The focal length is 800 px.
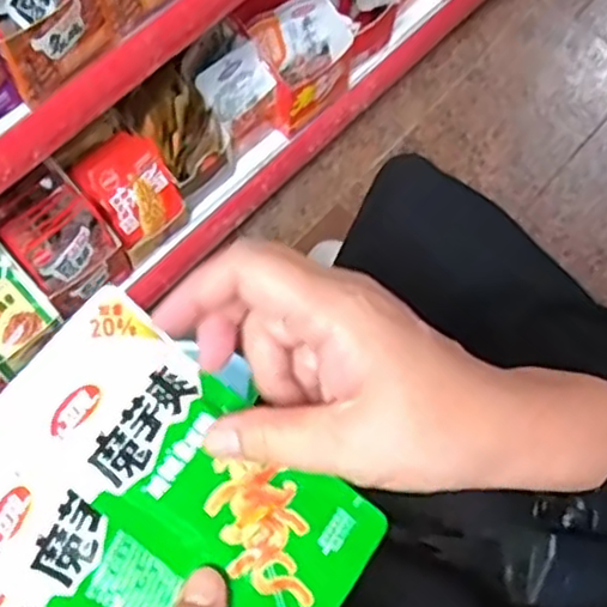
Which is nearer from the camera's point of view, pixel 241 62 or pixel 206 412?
pixel 206 412

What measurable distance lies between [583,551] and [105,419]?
0.623ft

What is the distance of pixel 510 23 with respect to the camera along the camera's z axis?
123.0 cm

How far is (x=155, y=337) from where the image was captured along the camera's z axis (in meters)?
0.318

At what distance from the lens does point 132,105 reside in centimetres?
88.3

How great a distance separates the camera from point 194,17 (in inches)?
29.49

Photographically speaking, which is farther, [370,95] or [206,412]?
[370,95]

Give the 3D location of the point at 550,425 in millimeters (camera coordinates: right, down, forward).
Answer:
(88, 44, 288)

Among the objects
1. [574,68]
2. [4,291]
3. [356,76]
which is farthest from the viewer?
[574,68]

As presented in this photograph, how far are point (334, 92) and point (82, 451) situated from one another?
2.774ft

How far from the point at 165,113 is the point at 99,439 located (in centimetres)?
62.7

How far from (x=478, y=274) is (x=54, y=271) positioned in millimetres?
483

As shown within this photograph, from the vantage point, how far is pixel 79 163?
35.06 inches

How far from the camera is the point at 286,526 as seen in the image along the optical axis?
0.320 metres

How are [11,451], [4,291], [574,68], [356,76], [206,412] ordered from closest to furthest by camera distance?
[11,451] < [206,412] < [4,291] < [356,76] < [574,68]

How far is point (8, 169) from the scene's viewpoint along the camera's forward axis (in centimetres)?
69.2

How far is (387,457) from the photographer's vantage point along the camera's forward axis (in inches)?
11.06

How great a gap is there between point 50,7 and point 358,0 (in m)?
0.442

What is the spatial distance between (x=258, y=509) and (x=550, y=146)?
99.5 centimetres

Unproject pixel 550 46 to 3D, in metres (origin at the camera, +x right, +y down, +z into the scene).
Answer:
(0.381, -0.398, 1.225)

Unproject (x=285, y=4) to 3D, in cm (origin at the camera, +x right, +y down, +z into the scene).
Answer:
(-2.2, -36.1, 95.0)

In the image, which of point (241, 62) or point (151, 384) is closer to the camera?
point (151, 384)

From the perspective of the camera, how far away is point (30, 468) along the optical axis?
288 millimetres
